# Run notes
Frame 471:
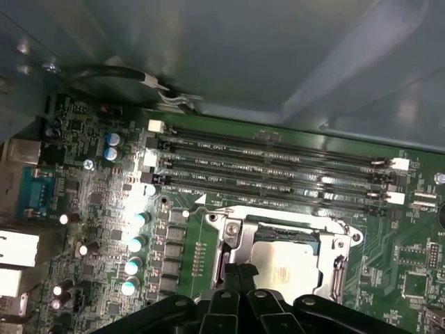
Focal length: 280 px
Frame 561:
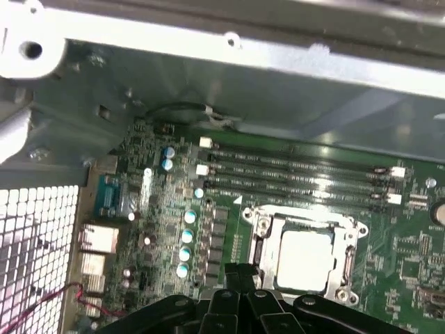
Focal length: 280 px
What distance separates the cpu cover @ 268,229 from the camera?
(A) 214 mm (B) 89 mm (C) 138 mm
(A)
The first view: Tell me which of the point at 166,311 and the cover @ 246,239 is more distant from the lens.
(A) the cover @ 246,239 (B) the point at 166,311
(A)
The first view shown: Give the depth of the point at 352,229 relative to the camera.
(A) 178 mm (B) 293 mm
(A)
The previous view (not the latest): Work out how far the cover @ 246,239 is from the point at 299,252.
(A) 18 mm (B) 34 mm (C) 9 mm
(B)
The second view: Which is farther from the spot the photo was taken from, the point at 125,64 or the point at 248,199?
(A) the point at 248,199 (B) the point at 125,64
(A)
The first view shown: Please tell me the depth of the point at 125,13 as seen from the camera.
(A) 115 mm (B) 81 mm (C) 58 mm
(B)
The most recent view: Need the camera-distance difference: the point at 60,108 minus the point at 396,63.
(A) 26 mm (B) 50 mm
(A)
